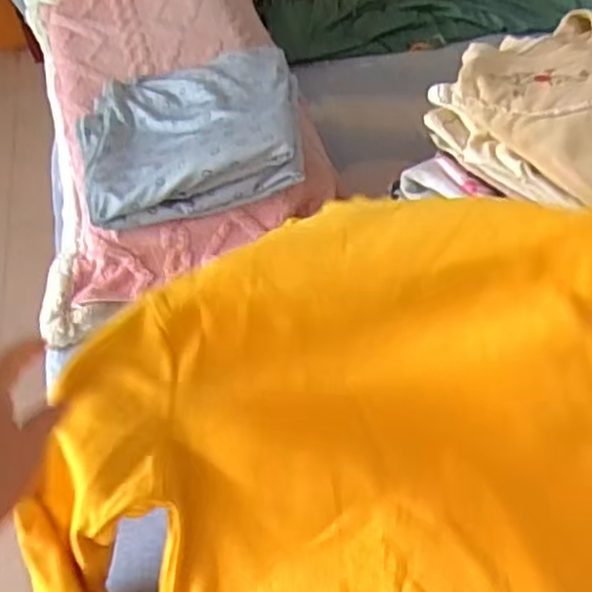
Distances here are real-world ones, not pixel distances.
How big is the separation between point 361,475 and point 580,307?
0.193 m

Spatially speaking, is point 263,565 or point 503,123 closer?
point 263,565

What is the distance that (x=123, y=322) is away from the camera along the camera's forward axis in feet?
1.766

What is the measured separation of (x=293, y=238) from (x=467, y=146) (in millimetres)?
291

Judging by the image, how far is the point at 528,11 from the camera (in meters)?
1.188

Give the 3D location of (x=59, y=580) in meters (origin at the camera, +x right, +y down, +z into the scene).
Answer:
(-0.185, 0.222, 0.560)

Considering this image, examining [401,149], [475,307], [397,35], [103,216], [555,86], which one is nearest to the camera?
[475,307]

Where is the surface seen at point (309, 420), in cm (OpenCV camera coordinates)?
(0.9, 9.1, 52.8)

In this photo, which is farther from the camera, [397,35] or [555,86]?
[397,35]

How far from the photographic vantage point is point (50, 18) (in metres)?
1.094

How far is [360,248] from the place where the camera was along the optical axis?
0.525 m

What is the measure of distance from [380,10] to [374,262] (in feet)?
2.557

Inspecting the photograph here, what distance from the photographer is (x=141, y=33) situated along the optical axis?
1009 mm

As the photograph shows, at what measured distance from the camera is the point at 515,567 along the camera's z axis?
1.639 ft

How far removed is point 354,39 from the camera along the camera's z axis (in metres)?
1.140

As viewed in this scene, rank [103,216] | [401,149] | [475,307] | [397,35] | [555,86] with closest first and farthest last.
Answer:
[475,307], [555,86], [103,216], [401,149], [397,35]

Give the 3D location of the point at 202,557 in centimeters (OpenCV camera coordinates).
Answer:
(-6.9, 19.2, 53.2)

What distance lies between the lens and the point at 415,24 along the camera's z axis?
115.4cm

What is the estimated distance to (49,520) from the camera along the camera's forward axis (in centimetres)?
56.3

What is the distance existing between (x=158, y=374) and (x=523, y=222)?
0.941ft

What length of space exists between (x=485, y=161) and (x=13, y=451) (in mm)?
524

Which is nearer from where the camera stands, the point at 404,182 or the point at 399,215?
the point at 399,215

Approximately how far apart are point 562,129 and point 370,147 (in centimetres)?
33.4
